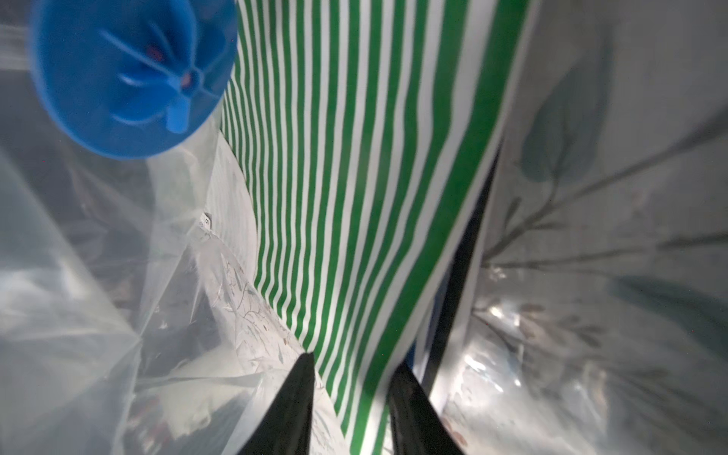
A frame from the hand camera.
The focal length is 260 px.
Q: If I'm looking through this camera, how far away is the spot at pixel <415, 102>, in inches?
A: 2.8
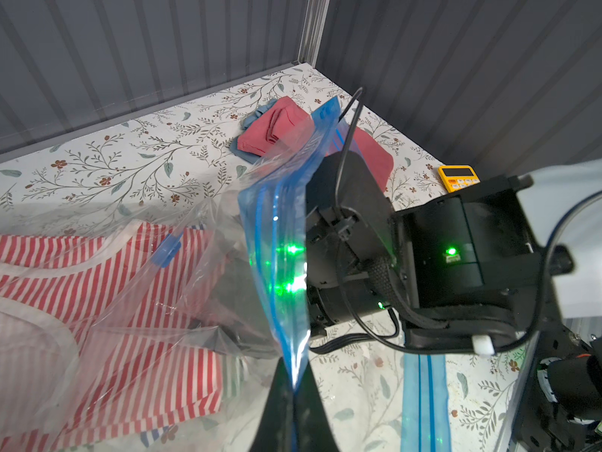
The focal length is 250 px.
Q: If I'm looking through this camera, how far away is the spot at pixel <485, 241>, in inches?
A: 5.7
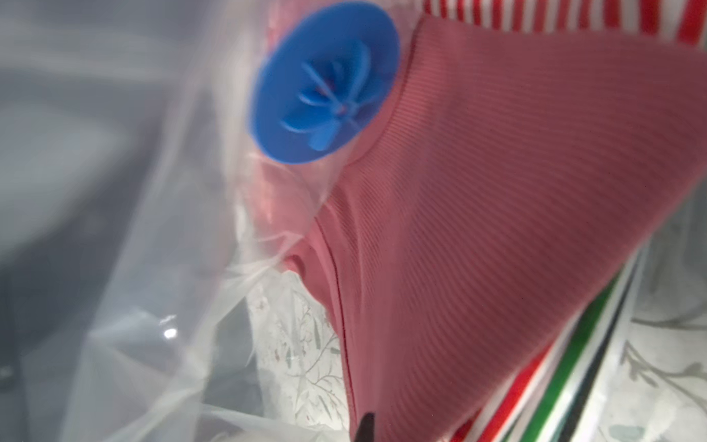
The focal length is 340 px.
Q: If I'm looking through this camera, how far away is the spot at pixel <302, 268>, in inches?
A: 10.4
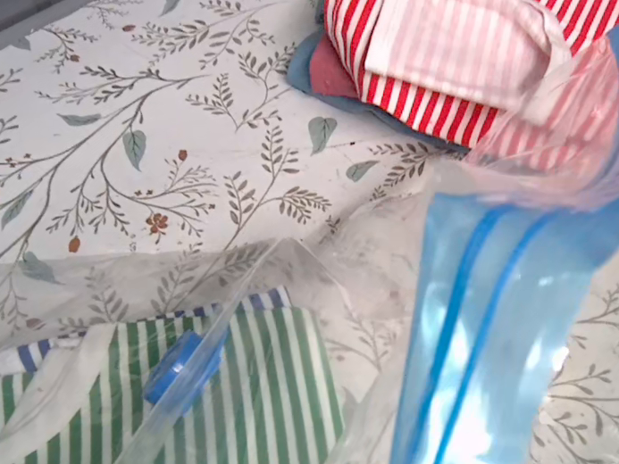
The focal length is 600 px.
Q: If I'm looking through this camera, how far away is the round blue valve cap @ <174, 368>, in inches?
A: 11.8
